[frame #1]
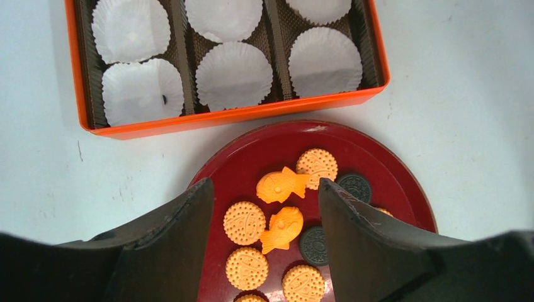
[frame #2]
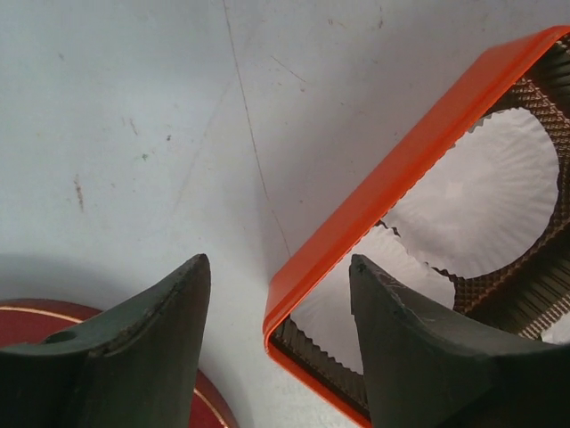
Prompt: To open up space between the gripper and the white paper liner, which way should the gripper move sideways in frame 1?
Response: right

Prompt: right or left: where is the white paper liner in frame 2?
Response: right

